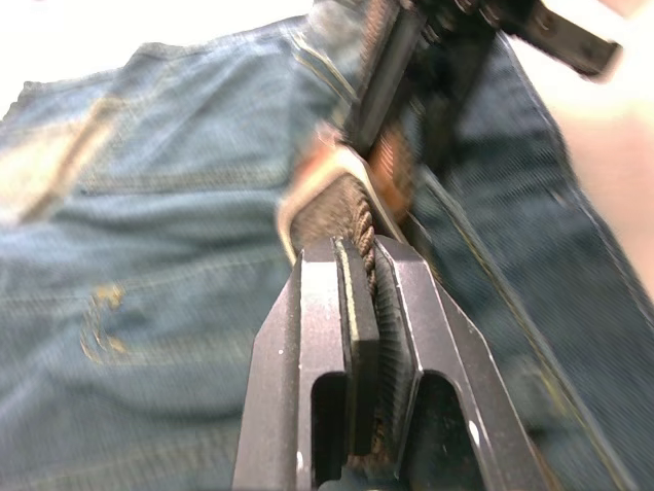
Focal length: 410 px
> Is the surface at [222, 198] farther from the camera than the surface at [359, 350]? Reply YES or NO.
YES.
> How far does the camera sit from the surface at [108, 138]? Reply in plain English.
About 11.9 inches from the camera.
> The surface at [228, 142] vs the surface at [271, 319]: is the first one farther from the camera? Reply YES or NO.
YES.
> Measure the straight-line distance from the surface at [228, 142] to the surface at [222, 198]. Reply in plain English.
2.0 inches
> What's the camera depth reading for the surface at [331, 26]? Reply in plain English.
9.9 inches from the camera.
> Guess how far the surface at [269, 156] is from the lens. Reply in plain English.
Close to 8.6 inches.
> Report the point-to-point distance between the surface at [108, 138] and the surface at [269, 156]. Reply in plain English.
approx 6.4 inches
